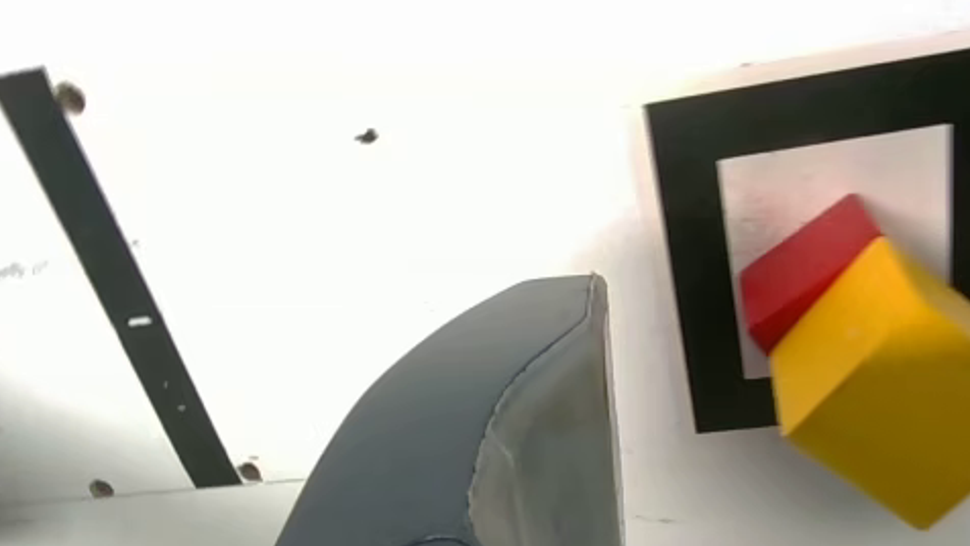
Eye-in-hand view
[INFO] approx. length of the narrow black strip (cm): 14.7
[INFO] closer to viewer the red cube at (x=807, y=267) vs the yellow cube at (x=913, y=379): yellow cube
